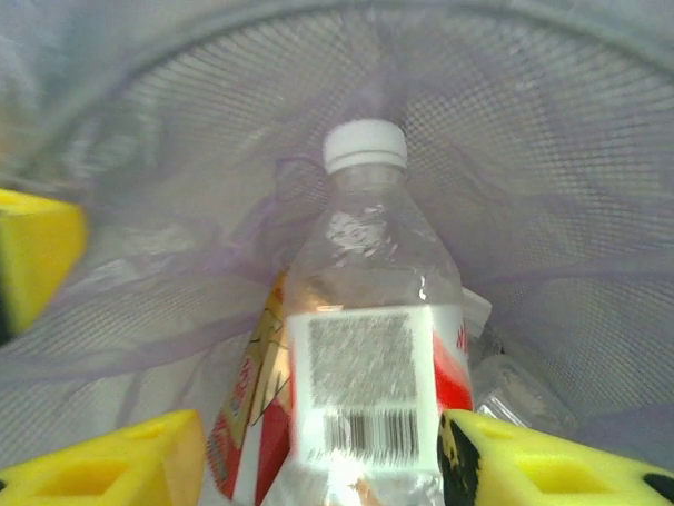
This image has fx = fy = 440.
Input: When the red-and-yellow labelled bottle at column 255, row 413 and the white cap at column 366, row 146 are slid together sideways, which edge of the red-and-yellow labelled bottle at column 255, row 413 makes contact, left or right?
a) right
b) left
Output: a) right
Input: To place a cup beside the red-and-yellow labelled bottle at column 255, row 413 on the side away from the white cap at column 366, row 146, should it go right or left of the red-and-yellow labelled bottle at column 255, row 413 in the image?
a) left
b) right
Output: a) left
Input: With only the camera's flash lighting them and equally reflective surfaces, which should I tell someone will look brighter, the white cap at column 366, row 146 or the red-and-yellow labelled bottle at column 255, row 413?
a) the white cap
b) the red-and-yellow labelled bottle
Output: a) the white cap
